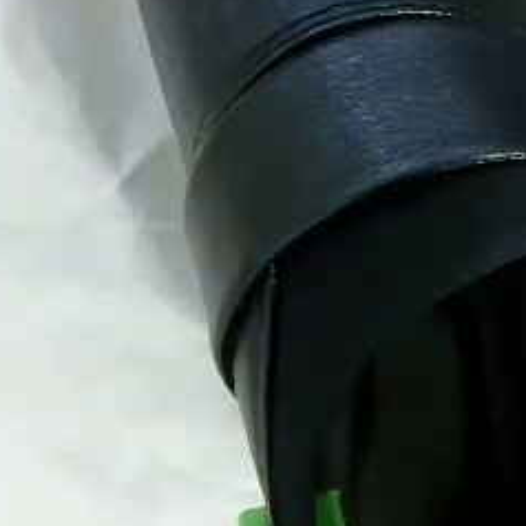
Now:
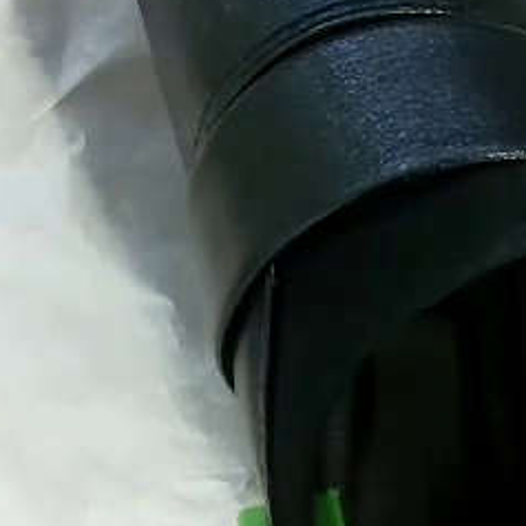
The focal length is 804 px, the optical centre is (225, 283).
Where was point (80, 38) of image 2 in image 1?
[137, 129]
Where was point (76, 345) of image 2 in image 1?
[145, 375]
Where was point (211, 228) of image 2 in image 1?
on the gripper
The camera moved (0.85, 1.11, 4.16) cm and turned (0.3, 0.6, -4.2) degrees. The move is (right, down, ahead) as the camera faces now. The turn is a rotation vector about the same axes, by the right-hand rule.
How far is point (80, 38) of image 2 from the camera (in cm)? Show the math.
Same point in image 1: (137, 129)
Lens distortion: too large to triangulate
Depth ≈ 16.1 cm
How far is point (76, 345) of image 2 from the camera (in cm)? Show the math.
Same point in image 1: (145, 375)
Lens distortion: small
Corrected for the turn = (145, 375) rotated by (-0.3, -0.6, 4.2) degrees = (130, 373)
Shift in x = 130 − 76 = 54 px
Pixels from centre = 130 − 225 = -95 px
Depth = (focal length × move right − pixels from centre × move ahead) / shift = (804 × 0.85 − (-95) × 4.16) / 54 = (683.4 − (-395.2)) / 54 = 1078.6 / 54 = 20.0 cm
